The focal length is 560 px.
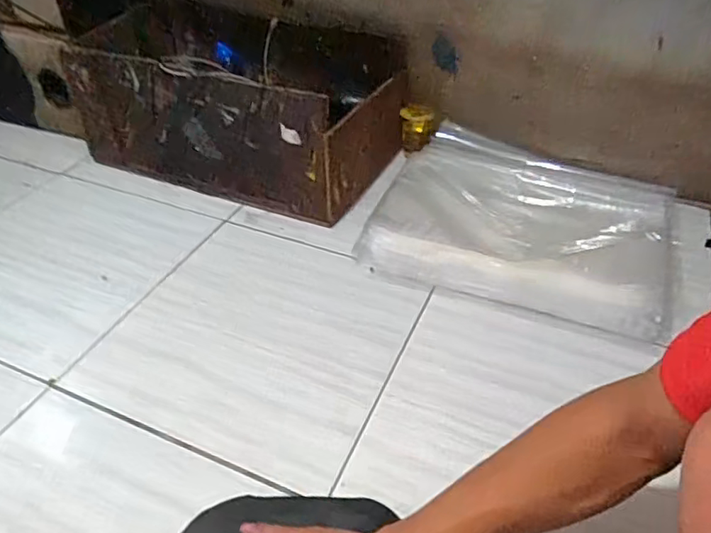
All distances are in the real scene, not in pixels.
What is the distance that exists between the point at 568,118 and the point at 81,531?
3.176 feet

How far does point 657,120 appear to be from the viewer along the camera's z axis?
0.968 meters

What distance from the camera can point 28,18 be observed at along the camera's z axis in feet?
3.514

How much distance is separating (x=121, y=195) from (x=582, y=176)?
0.834 metres

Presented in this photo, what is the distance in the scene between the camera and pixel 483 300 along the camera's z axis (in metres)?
0.818

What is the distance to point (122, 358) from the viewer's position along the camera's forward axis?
0.760 meters

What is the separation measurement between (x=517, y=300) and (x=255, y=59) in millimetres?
728

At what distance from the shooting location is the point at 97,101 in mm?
1013

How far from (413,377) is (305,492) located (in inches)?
7.95

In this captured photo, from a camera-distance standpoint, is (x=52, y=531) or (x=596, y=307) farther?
(x=596, y=307)

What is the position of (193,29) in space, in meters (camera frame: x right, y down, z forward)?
(-0.324, -0.475, 1.121)

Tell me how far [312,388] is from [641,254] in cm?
53.1

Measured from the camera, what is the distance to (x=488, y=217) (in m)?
0.922

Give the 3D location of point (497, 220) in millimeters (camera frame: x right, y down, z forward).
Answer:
(232, -75, 914)

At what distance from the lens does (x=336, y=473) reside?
630 millimetres

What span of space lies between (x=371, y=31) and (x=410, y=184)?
0.275 metres

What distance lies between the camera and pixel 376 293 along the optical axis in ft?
2.777

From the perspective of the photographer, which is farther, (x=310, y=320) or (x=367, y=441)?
(x=310, y=320)

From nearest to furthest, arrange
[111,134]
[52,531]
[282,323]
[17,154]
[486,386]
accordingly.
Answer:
1. [52,531]
2. [486,386]
3. [282,323]
4. [111,134]
5. [17,154]

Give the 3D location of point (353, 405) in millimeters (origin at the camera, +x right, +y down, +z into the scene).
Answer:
(-3, 174, 702)

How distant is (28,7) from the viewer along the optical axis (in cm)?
105.3

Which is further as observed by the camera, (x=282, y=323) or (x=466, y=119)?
(x=466, y=119)

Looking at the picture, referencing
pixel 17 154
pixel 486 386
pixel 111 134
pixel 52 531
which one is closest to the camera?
pixel 52 531
